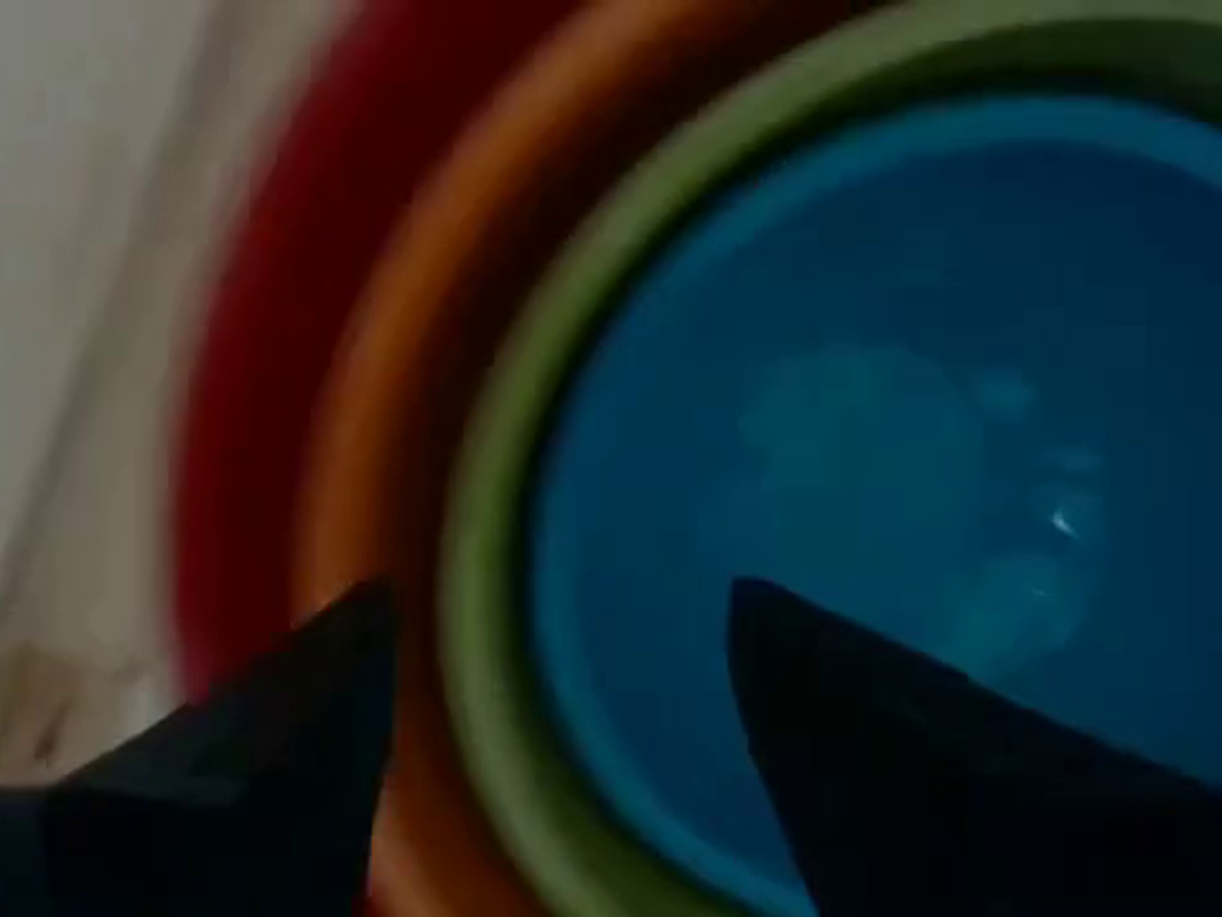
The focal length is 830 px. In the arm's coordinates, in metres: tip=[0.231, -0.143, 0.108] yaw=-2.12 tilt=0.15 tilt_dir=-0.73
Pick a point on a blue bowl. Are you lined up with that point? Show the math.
Blue bowl: pixel (953, 434)
Spot straight below the gripper: (555, 544)
Offset right in the image ≈ 0.082 m
Offset up in the image ≈ 0.014 m
Image right, in the arm's axes = (cos(yaw), sin(yaw)) = (cos(-2.12), sin(-2.12)) = (-0.522, -0.853)
Image up, in the arm's axes = (-sin(yaw), cos(yaw)) = (0.853, -0.522)
Move = offset right * image right + offset up * image up = 0.082 * (-0.522, -0.853) + 0.014 * (0.853, -0.522) = (-0.031, -0.077) m
Goal = tip + move = (0.231, -0.143) + (-0.031, -0.077) = (0.200, -0.220) m
Length of the move = sqrt((-0.031)^2 + (-0.077)^2) = 0.083 m
Lined up (within 0.02 m)? 0.083 >= 0.02, so no
